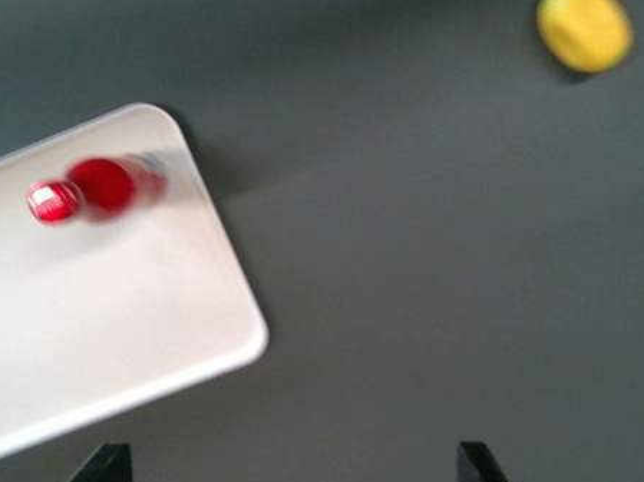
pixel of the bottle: (99, 187)
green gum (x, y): Not found.
